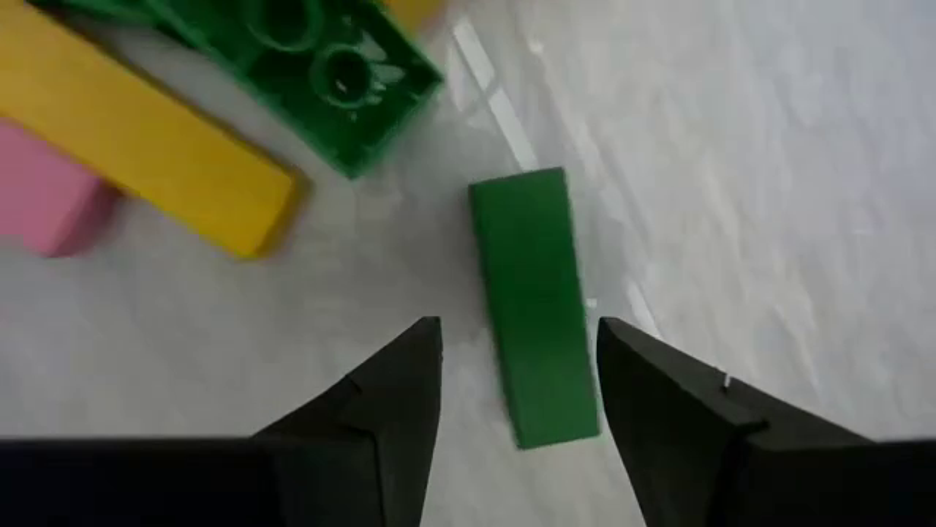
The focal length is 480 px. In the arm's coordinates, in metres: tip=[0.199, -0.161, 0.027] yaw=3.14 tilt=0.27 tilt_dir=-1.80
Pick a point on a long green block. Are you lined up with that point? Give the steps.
Long green block: at (521, 210)
Spot straight below the gripper: (503, 328)
Error right in the image ≈ 0.004 m
Error up in the image ≈ 0.030 m
Image right, in the arm's axes = (cos(yaw), sin(yaw)) = (cos(3.14), sin(3.14)) = (-1.000, 0.002)
Image up, in the arm's axes = (-sin(yaw), cos(yaw)) = (-0.002, -1.000)
Move = error right × image right + error up × image up = 0.004 × (-1.000, 0.002) + 0.030 × (-0.002, -1.000) = (-0.004, -0.030) m
Target = tip + move = (0.199, -0.161) + (-0.004, -0.030) = (0.195, -0.191) m
Length of the move = √((-0.004)² + (-0.030)²) = 0.030 m
Lined up (within 0.02 m)? 0.030 ≥ 0.02, so no
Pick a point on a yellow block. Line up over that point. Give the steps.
Yellow block: at (73, 95)
Spot straight below the gripper: (503, 328)
Error right in the image ≈ -0.099 m
Error up in the image ≈ 0.056 m
Image right, in the arm's axes = (cos(yaw), sin(yaw)) = (cos(3.14), sin(3.14)) = (-1.000, 0.002)
Image up, in the arm's axes = (-sin(yaw), cos(yaw)) = (-0.002, -1.000)
Move = error right × image right + error up × image up = -0.099 × (-1.000, 0.002) + 0.056 × (-0.002, -1.000) = (0.099, -0.056) m
Target = tip + move = (0.199, -0.161) + (0.099, -0.056) = (0.298, -0.217) m
Length of the move = √(0.099² + (-0.056)²) = 0.114 m
Already lined up (within 0.02 m)? 0.114 ≥ 0.02, so no
